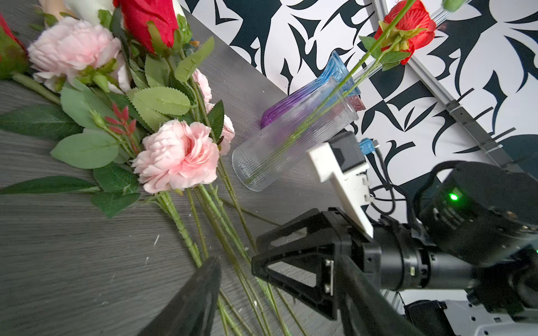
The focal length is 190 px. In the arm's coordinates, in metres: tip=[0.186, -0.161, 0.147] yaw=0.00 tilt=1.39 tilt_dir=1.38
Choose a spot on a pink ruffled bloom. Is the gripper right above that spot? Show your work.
Pink ruffled bloom: at (176, 163)
Where the gripper would land: (151, 318)
Gap right in the image: about -0.054 m (measured in the arm's xy plane; from this camera angle, the point appears right of the landing spot)
Gap up in the image: about 0.067 m
Image right, in the arm's axes = (cos(yaw), sin(yaw)) = (cos(0.00), sin(0.00)) = (1.000, 0.000)
Image up, in the arm's axes = (-sin(yaw), cos(yaw)) = (0.000, 1.000)
Move = gap right * image right + gap up * image up = -0.054 * (1.000, 0.000) + 0.067 * (0.000, 1.000) = (-0.054, 0.067) m
Goal = tip + move = (0.186, -0.161) + (-0.054, 0.067) = (0.132, -0.094) m
Length of the move = sqrt((-0.054)^2 + 0.067^2) = 0.086 m
Lined up (within 0.02 m)? 0.086 >= 0.02, so no
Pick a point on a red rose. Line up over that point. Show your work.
Red rose: at (417, 19)
Where the gripper would land: (151, 318)
Gap right in the image: about 0.104 m
Gap up in the image: about 0.313 m
Image right, in the arm's axes = (cos(yaw), sin(yaw)) = (cos(0.00), sin(0.00)) = (1.000, 0.000)
Image up, in the arm's axes = (-sin(yaw), cos(yaw)) = (0.000, 1.000)
Move = gap right * image right + gap up * image up = 0.104 * (1.000, 0.000) + 0.313 * (0.000, 1.000) = (0.104, 0.313) m
Goal = tip + move = (0.186, -0.161) + (0.104, 0.313) = (0.290, 0.152) m
Length of the move = sqrt(0.104^2 + 0.313^2) = 0.330 m
Lined up before the move (within 0.02 m)? 0.330 >= 0.02, so no
